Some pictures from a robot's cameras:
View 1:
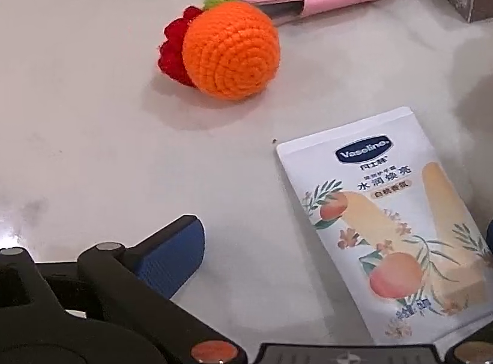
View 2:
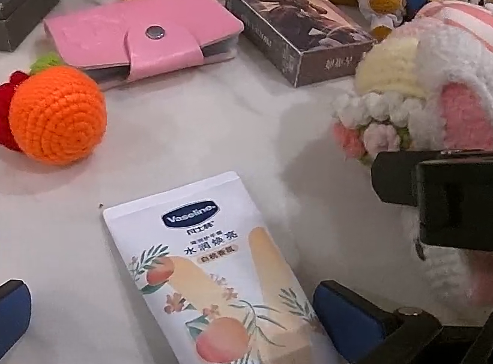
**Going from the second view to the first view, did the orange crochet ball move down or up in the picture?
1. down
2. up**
2

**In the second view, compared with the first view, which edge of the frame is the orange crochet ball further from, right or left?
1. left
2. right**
2

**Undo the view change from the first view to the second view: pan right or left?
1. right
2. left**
2

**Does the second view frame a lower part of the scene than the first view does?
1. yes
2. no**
2

